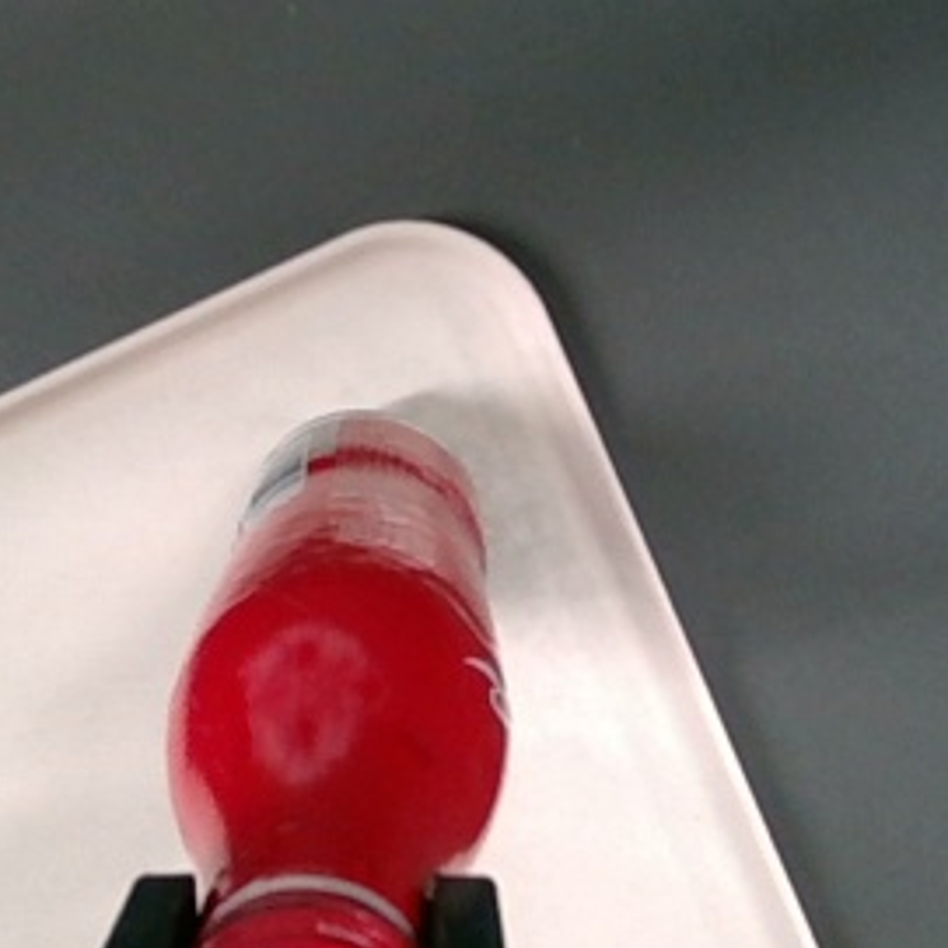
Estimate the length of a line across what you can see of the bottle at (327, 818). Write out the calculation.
Real size: about 4.0 cm
Edges: (180, 818), (487, 818)
Apparent size = 487 - 180 = 307 px
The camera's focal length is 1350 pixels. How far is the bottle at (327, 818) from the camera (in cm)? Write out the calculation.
Depth = focal length * real size / apparent size = 1350 * 4.0 / 307 = 17.6 cm
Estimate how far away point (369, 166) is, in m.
0.308
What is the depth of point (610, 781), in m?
0.326
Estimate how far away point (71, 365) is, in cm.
31.7
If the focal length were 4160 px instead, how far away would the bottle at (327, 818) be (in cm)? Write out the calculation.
Depth = focal length * real size / apparent size = 4160 * 4.0 / 307 = 54.2 cm
